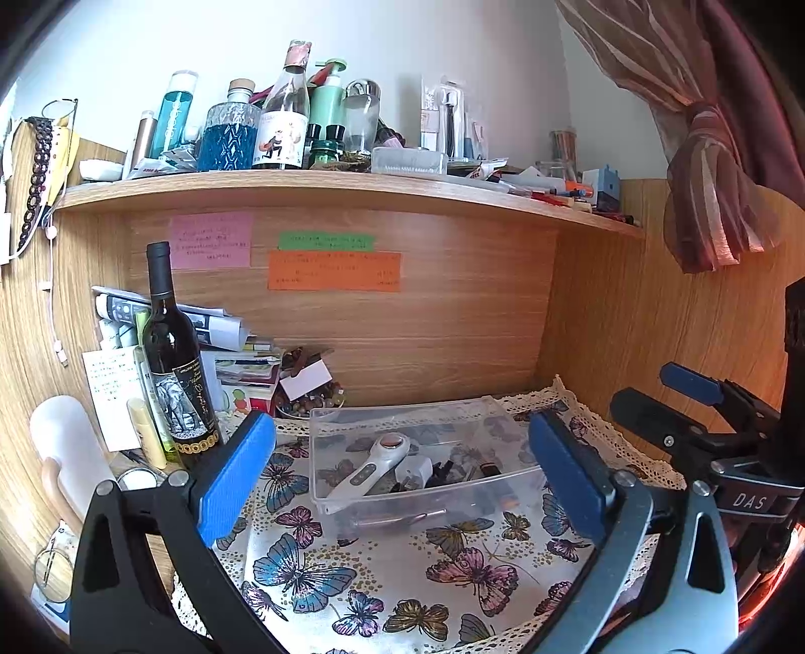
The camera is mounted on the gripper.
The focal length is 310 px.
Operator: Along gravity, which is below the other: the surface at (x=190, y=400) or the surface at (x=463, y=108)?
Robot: surface at (x=190, y=400)
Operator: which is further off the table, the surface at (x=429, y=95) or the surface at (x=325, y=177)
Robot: surface at (x=429, y=95)
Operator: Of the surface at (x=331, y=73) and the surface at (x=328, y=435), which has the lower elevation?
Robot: surface at (x=328, y=435)
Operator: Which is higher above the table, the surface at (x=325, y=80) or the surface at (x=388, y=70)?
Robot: surface at (x=388, y=70)
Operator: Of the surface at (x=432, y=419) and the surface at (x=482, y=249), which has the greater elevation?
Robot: surface at (x=482, y=249)
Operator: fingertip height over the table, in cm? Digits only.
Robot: 22.0
